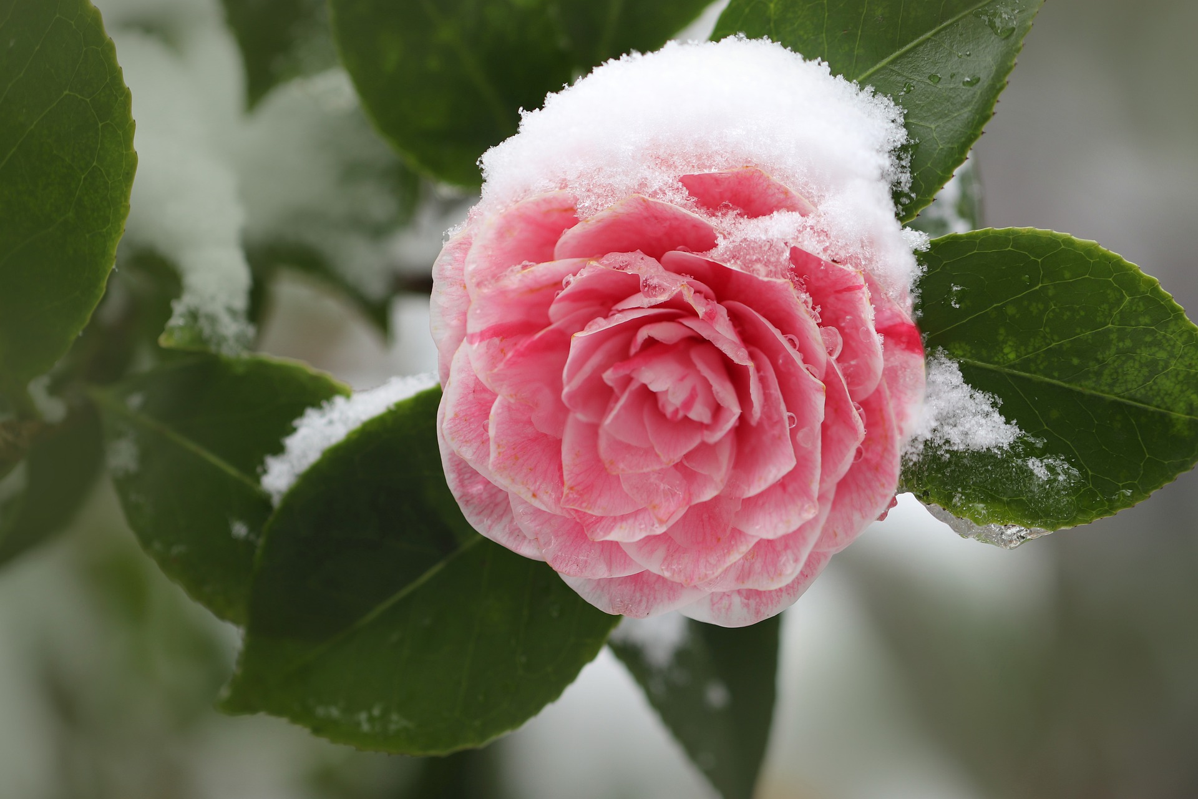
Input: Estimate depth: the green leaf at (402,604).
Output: 15.3cm
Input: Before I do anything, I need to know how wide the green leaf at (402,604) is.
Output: 5.0cm
